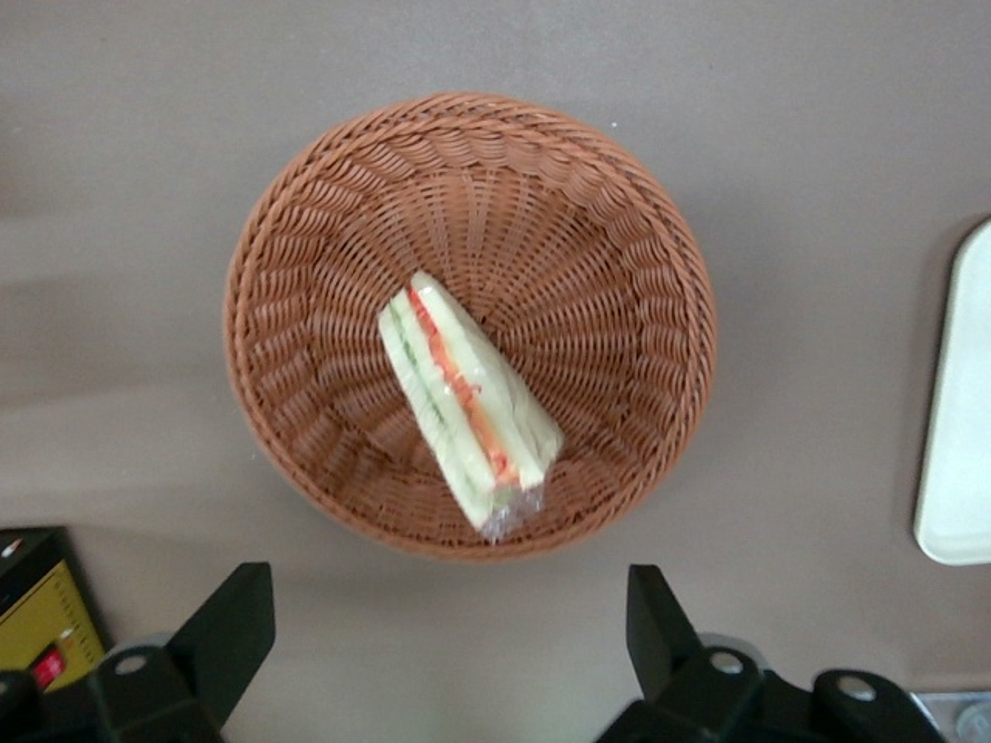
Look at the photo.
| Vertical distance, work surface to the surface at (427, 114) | 57mm |
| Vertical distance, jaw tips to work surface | 259mm |
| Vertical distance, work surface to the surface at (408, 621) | 0mm |
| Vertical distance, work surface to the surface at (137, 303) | 0mm |
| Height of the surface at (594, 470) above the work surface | 30mm |
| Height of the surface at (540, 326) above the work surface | 17mm |
